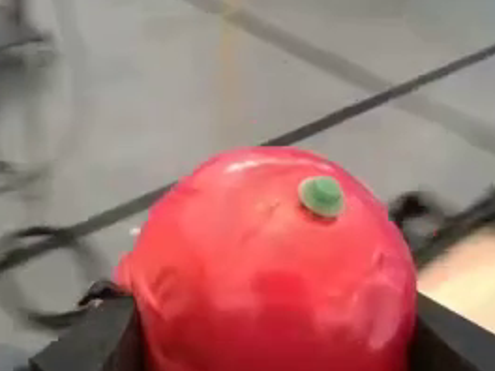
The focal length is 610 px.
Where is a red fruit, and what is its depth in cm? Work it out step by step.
Location: (269, 274)
Opposite edges: (145, 345), (412, 309)
Apparent size = sqrt((412 - 145)**2 + (345 - 309)**2) = 269 px
Physical size ~ 4.1 cm
Distance from the camera = focal length * physical size / apparent size = 610 * 4.1 / 269 = 9.3 cm
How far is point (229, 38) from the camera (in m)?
3.278
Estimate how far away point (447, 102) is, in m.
2.824
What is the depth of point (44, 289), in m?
1.733
